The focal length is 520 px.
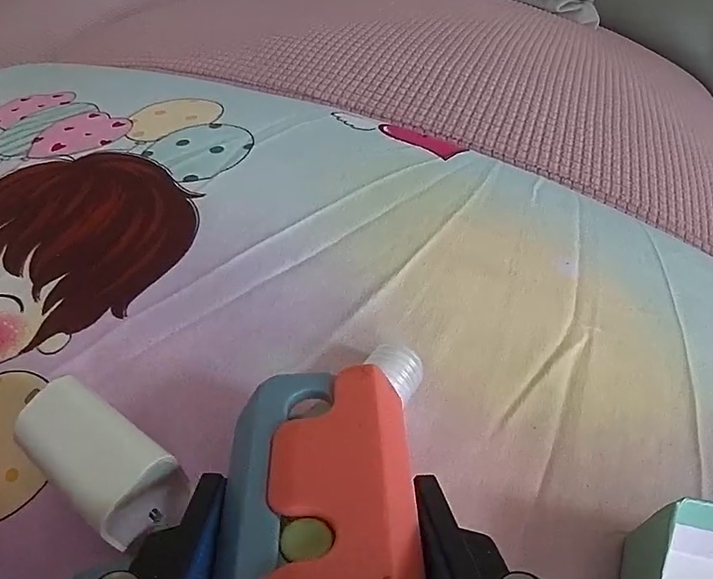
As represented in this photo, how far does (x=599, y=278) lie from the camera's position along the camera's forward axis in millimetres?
214

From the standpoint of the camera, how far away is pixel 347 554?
0.283ft

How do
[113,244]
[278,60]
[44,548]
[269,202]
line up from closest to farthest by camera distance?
[44,548] < [113,244] < [269,202] < [278,60]

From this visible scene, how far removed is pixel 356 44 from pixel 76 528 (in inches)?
16.03

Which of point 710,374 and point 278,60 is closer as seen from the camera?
point 710,374

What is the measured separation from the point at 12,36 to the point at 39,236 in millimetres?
589

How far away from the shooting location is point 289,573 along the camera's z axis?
0.274 feet

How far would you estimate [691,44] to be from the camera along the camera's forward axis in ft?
2.00

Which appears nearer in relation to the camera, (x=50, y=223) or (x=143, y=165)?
(x=50, y=223)

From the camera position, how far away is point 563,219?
24.5cm

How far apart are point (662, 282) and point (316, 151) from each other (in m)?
0.19

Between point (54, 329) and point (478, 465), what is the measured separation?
0.526 feet

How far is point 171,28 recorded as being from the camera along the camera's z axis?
1.509 ft

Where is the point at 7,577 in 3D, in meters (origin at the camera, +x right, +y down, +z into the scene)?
(-0.105, 0.084, 0.111)

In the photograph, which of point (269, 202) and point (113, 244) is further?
point (269, 202)

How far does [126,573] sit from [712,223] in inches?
14.79

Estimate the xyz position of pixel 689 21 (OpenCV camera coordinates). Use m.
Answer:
(0.512, -0.425, 0.593)

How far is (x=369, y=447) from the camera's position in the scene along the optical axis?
0.11 m

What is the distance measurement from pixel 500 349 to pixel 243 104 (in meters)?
0.22

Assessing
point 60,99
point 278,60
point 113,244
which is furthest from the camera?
point 278,60

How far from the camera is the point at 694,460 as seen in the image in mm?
153

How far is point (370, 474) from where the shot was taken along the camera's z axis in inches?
3.98

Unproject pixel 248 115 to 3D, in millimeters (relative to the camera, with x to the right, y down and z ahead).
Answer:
(-62, -106, 294)
